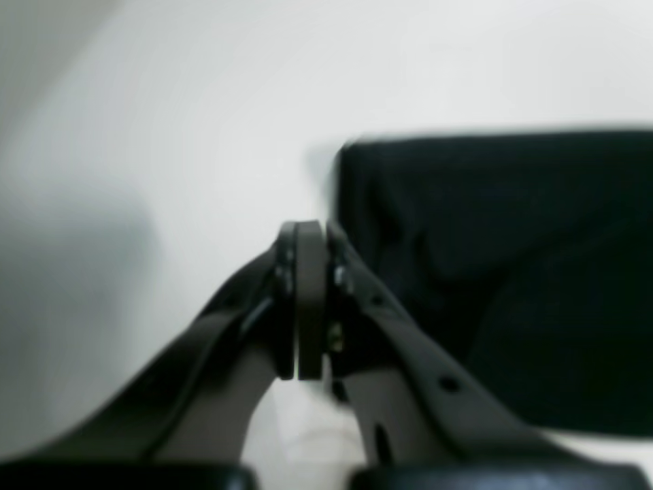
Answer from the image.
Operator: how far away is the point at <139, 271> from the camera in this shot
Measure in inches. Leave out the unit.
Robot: 8.8
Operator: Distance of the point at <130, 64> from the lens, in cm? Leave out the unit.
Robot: 23.9
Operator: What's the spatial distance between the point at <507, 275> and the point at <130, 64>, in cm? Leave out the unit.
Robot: 26.9
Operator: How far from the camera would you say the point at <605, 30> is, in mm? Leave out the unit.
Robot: 217
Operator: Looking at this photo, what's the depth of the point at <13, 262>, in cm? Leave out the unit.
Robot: 22.2
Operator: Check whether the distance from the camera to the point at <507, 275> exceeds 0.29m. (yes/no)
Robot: No.
